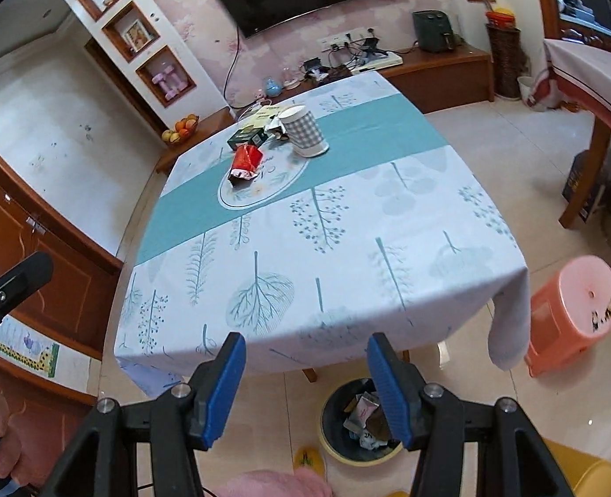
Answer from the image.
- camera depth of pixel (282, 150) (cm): 51
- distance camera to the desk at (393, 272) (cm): 27
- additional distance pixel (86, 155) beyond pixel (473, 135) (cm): 59
